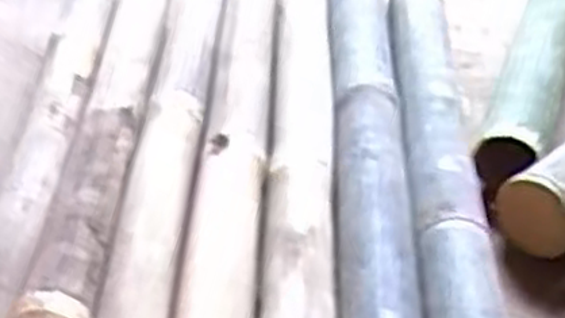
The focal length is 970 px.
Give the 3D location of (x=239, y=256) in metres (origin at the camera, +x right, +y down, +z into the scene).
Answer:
(-0.034, 0.079, 0.779)

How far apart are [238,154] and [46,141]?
18.0 cm

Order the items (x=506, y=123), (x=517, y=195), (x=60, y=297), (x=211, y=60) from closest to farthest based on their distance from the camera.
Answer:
(x=60, y=297) < (x=517, y=195) < (x=506, y=123) < (x=211, y=60)

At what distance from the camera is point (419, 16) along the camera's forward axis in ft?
3.516

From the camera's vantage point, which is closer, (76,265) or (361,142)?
(76,265)

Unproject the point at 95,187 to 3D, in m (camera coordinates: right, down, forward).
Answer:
(-0.157, 0.024, 0.810)

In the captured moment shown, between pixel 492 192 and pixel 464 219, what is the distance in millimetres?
85

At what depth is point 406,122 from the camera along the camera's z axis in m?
0.901

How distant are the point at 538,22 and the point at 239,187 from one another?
412 mm

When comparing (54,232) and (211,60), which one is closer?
(54,232)

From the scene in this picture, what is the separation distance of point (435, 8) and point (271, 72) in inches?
8.86

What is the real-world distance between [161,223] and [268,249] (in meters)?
0.097

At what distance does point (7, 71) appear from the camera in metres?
1.027

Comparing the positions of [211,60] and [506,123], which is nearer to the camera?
[506,123]

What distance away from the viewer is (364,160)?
2.780 feet

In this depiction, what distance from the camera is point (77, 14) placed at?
1.029m

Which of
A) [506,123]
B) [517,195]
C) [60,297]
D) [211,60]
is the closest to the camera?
[60,297]

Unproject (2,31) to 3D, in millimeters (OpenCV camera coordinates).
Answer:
(-315, -142, 1099)

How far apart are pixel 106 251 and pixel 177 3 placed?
441 mm

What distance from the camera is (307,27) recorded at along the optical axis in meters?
1.023

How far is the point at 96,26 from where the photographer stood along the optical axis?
1029mm

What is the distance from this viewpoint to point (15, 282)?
2.380 ft

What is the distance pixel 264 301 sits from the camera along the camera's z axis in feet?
2.365
